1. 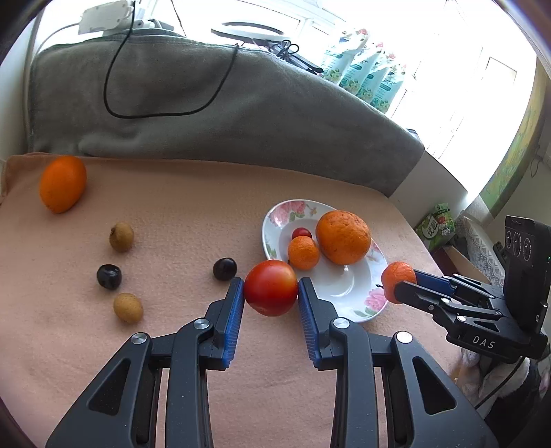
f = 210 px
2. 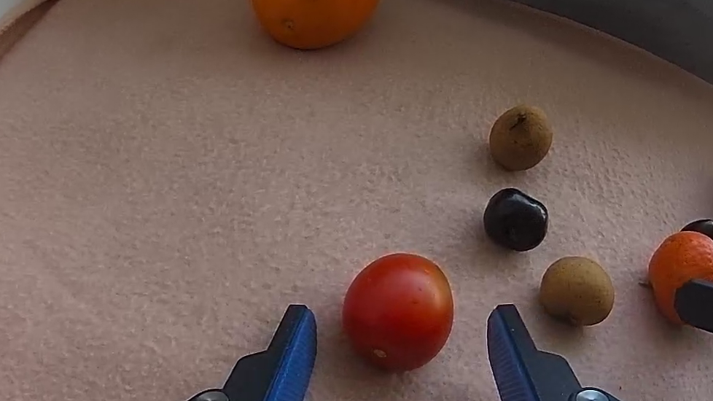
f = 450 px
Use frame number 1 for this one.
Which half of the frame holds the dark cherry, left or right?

left

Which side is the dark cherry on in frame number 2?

right

